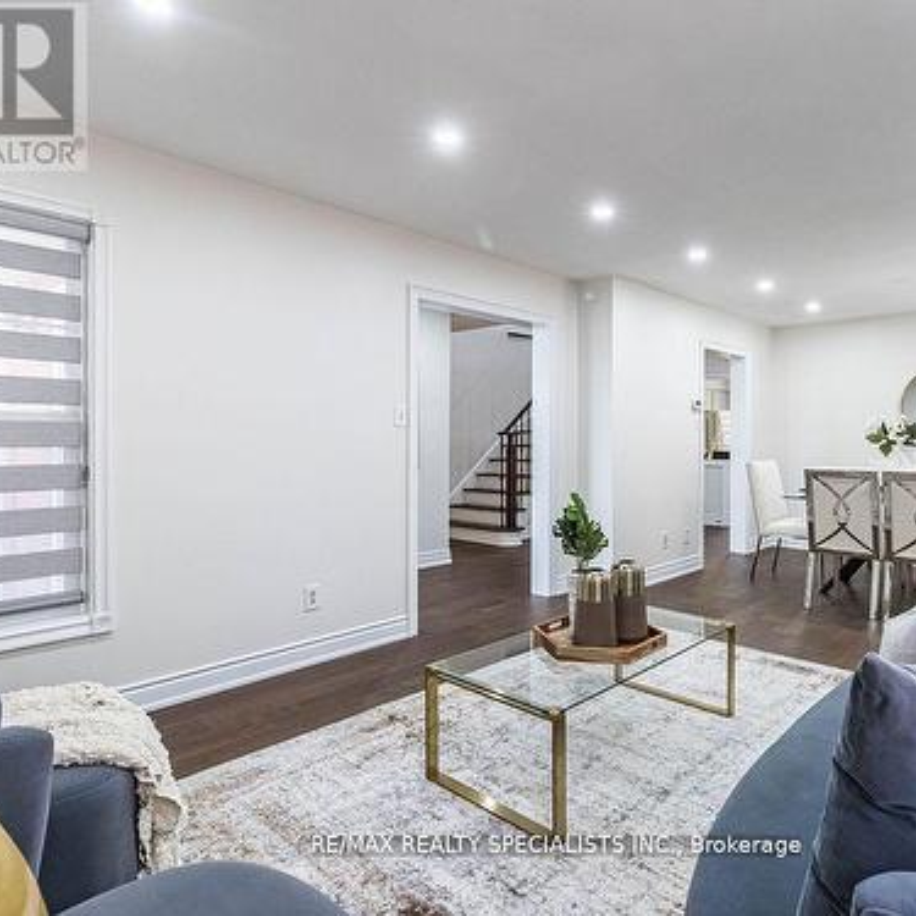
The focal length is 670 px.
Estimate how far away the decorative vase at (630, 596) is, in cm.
242.1
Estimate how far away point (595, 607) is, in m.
2.363
